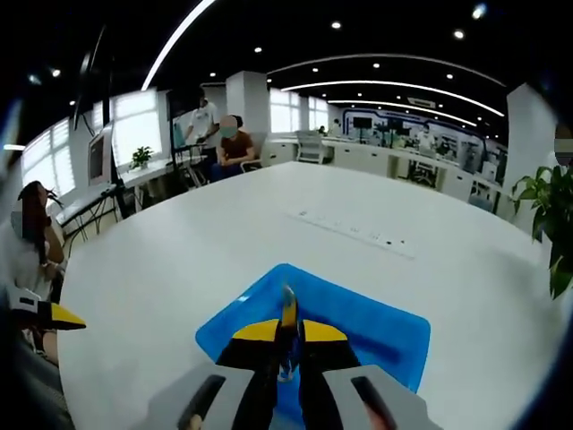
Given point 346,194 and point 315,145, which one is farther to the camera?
point 315,145

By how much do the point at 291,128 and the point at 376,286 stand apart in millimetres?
5520

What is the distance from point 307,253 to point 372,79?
15.338 feet

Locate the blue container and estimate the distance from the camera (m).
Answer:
(367,334), 0.161 m

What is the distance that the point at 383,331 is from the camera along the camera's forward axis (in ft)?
0.489

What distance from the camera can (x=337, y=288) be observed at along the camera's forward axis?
17.0 centimetres

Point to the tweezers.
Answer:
(288, 309)

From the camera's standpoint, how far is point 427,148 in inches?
121.87

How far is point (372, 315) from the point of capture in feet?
0.503

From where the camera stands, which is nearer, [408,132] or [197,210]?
[197,210]

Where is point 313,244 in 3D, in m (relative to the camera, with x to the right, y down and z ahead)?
(0.044, 0.030, 0.331)

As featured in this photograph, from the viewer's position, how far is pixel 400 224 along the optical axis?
1.263 feet

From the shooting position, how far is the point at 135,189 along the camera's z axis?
1.369 meters

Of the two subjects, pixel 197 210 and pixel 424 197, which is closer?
pixel 197 210

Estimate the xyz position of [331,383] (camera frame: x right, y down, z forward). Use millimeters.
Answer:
(14, 51, 45)

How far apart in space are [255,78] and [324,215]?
4.291m

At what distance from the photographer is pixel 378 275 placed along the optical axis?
25.2 cm

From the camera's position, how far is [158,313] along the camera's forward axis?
0.622ft

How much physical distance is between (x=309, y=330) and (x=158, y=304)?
231 millimetres
